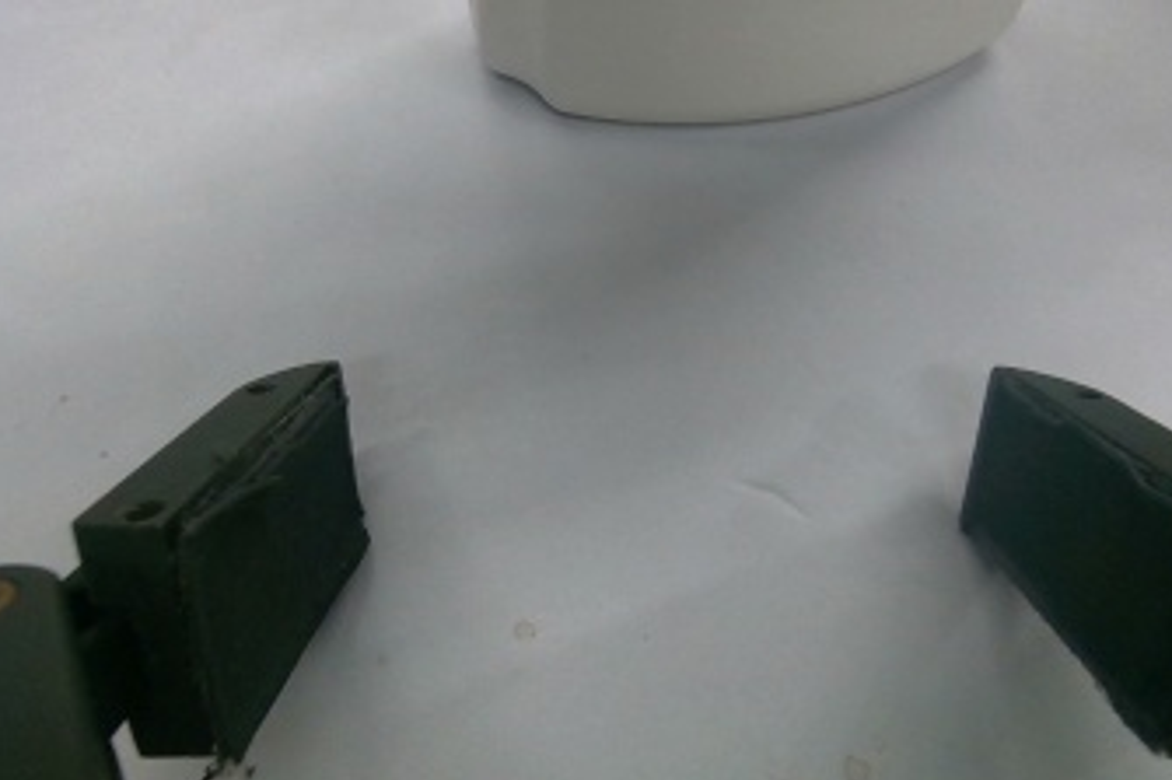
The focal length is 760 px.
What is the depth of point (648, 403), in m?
0.111
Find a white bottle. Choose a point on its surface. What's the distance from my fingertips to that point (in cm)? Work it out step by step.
Where the fingertips would meet: pixel (683, 433), depth ≈ 11.2 cm
White bottle: pixel (624, 61), depth ≈ 12.6 cm
Forward = object depth - fingertip depth = 12.6 - 11.2 = 1.4 cm
Right of the fingertips ≈ -0.8 cm
Down from the fingertips ≈ -6.2 cm
Straight-line distance = sqrt(forward^2 + right^2 + down^2) = sqrt(1.4^2 + (-0.8)^2 + (-6.2)^2) = 6.4 cm
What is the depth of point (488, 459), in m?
0.107
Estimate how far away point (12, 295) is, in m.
0.117
